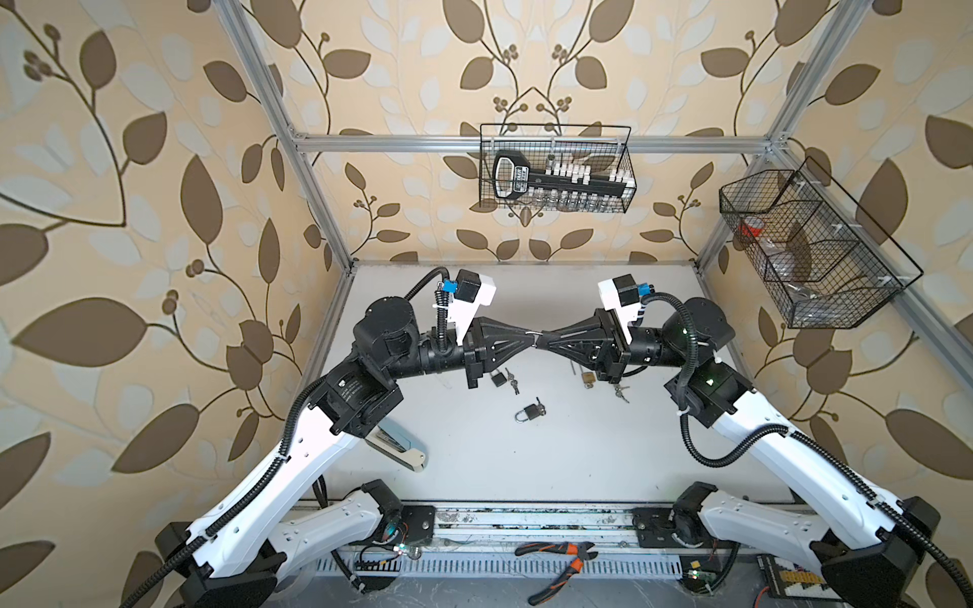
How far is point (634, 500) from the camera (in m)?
0.787
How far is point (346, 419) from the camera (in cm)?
42.8
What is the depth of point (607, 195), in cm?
87.2
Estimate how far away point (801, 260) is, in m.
0.809
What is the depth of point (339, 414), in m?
0.449
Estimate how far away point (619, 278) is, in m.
0.489
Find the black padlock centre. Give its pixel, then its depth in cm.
(534, 410), 90.6 cm
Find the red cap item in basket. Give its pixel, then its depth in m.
(752, 225), 0.884 m
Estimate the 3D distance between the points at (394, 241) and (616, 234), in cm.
71.1
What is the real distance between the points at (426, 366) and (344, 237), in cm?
87.3
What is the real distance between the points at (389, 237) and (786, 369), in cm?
115.3
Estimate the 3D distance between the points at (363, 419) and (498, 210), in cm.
81.7
